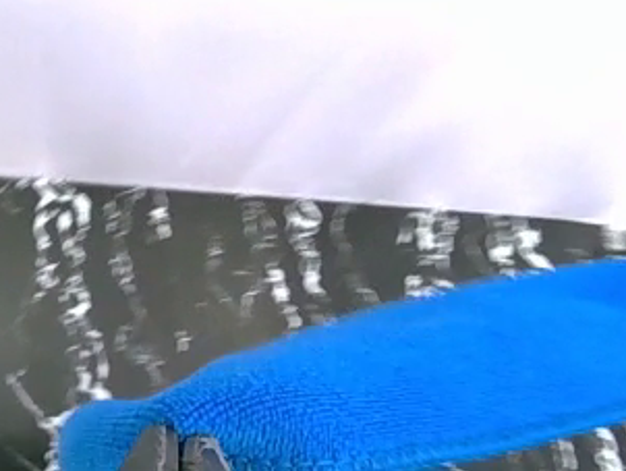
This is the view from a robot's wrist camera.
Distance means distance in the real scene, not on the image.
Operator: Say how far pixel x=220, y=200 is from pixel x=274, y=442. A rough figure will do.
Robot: 21 inches.
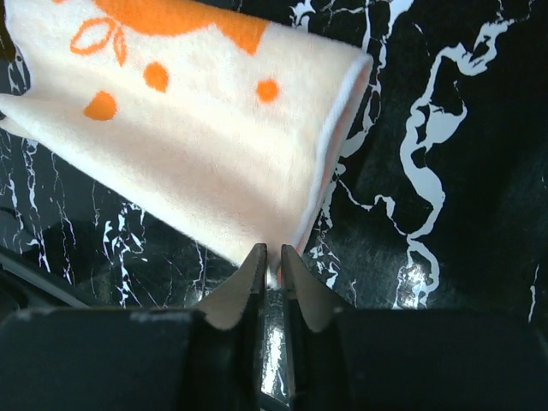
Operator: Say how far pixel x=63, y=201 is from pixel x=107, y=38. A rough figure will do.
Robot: 7 inches.
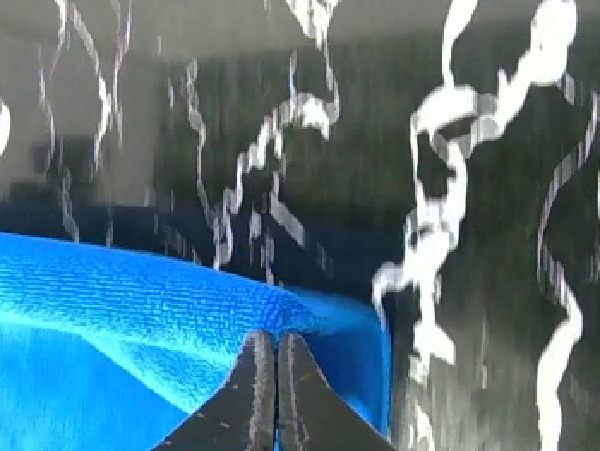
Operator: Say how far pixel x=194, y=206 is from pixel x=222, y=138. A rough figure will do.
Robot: 1 inch.
